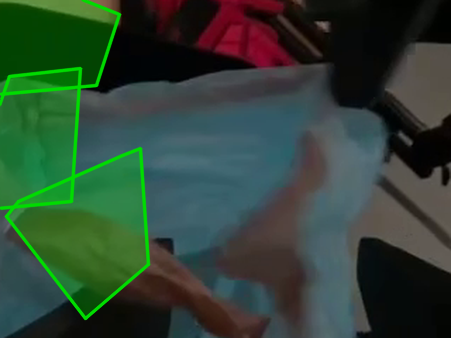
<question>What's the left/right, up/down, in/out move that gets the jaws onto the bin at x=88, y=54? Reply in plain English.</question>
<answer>9.3 cm to the left, 3.2 cm up and 17.5 cm forward in the hand's frame.</answer>
